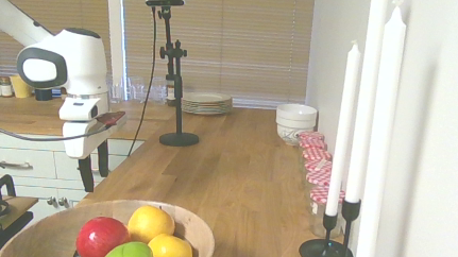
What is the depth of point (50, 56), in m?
0.84
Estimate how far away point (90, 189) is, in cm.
94.0
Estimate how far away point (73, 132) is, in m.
0.84
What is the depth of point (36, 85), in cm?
86.0
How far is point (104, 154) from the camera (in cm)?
100.4
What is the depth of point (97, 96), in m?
0.88
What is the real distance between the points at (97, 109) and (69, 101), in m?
0.06
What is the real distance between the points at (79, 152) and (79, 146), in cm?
1.3
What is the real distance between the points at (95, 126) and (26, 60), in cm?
18.8
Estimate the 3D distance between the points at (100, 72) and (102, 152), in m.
0.21
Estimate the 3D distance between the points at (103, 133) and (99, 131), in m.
0.03
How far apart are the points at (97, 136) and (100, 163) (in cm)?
10.4
